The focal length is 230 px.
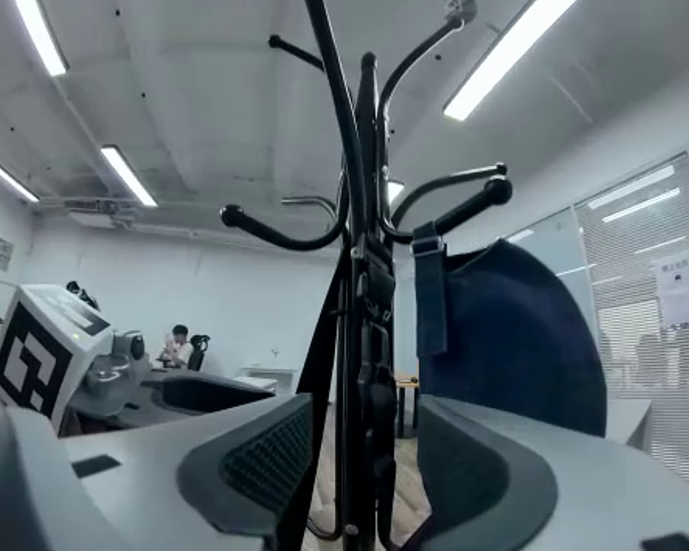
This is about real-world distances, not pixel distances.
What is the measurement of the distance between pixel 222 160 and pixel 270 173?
811mm

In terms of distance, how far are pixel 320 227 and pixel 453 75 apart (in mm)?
3305

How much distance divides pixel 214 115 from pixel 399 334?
4.748 meters

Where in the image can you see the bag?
[514, 346]

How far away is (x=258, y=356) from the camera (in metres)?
3.767

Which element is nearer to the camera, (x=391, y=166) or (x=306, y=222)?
(x=391, y=166)

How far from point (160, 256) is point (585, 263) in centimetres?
599.3

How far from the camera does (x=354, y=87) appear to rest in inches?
88.18

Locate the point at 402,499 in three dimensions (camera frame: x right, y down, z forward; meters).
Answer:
(0.413, 1.737, 1.340)

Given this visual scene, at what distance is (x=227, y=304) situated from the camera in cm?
391.8

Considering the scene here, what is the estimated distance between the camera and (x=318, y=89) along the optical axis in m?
2.307

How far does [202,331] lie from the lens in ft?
12.053

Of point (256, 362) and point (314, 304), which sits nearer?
point (256, 362)

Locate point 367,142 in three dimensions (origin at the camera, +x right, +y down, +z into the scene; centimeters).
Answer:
(2.4, -15.5, 25.1)

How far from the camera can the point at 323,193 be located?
13.897 feet

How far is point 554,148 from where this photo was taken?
5.597ft

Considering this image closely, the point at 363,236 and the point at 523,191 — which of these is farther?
the point at 523,191

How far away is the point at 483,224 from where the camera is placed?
270.5 centimetres
